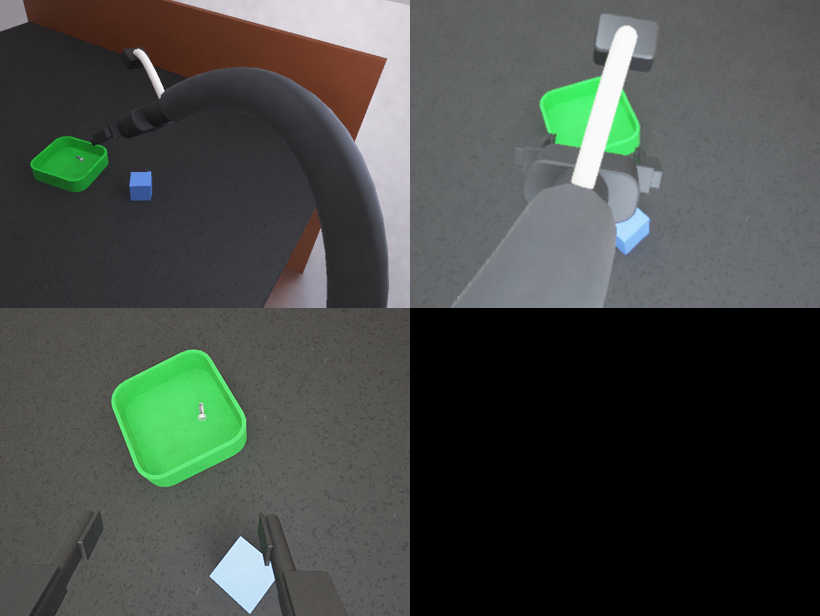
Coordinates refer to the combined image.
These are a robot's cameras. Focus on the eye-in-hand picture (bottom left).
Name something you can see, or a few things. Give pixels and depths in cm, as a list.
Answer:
- tray (173, 421): 35.4 cm
- block (244, 574): 24.3 cm
- bolt (202, 413): 34.1 cm

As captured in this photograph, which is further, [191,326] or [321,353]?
[191,326]

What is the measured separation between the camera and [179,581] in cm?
29.3

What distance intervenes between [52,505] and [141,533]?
0.125 meters

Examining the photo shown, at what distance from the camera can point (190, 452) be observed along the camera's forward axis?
33.6cm

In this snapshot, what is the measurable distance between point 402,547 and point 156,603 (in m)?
0.250

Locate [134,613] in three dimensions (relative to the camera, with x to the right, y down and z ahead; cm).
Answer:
(-7.4, 15.8, 29.0)

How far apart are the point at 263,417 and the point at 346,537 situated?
6.27 inches

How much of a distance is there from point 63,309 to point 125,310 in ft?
0.374

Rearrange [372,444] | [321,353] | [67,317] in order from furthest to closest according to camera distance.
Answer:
[67,317]
[321,353]
[372,444]

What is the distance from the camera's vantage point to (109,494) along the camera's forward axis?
339 mm

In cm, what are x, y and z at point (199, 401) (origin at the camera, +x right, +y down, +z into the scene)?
(-0.8, -7.7, 35.7)

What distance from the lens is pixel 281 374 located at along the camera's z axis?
0.354m

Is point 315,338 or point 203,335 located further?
point 203,335

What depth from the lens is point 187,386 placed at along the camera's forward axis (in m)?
0.367

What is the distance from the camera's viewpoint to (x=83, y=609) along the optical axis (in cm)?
29.9

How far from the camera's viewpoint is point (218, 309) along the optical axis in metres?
0.406

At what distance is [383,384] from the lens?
327 millimetres
